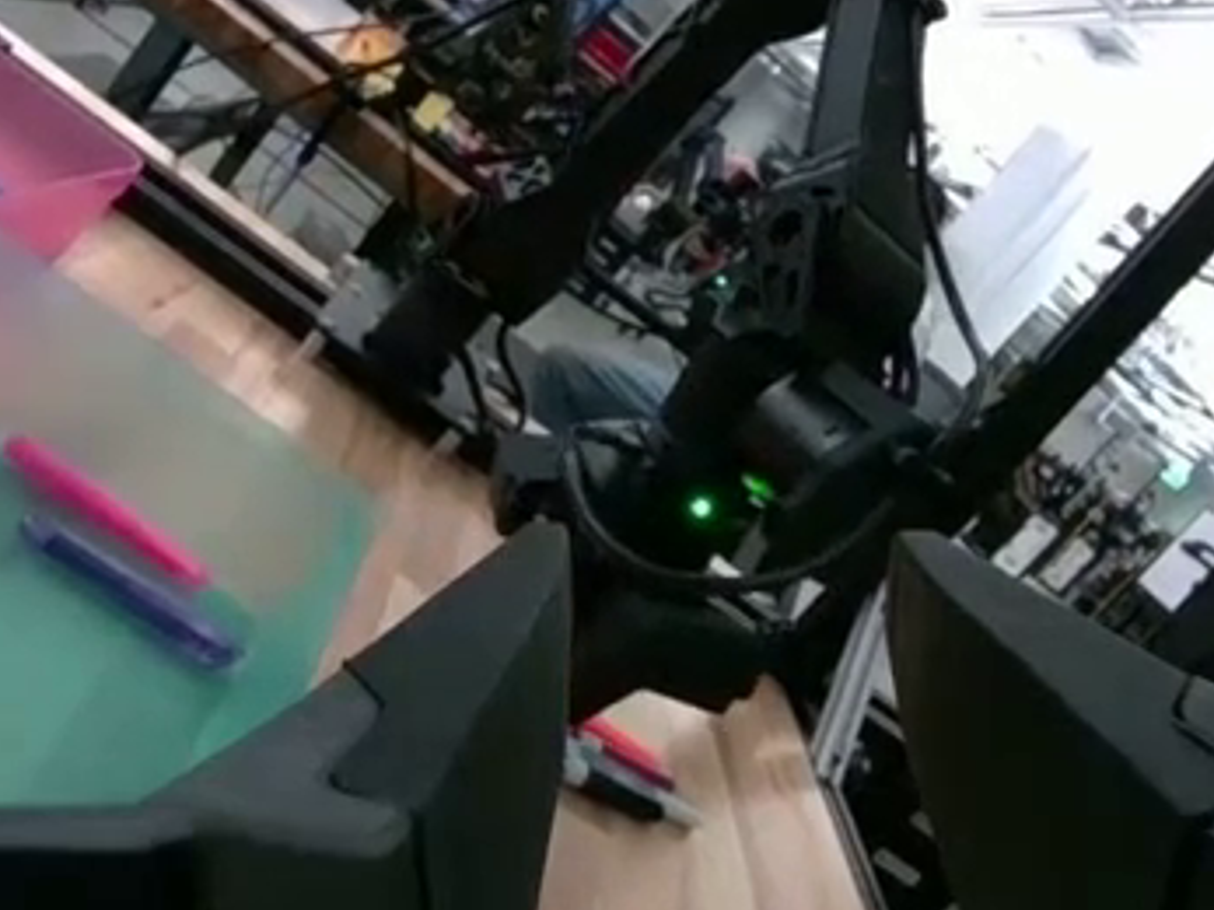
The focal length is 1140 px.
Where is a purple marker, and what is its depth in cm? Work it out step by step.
Position in the image: (145, 603)
Opposite edges: (27, 518), (234, 662)
Size in the image = √((234 - 27)² + (662 - 518)²) = 252 px
Real size ≈ 8.8 cm
Distance from the camera = focal length × real size / size in the image = 1140 × 8.8 / 252 = 39.8 cm
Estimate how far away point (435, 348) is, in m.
0.747
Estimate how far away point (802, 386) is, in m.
0.461
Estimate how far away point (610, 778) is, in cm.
52.1
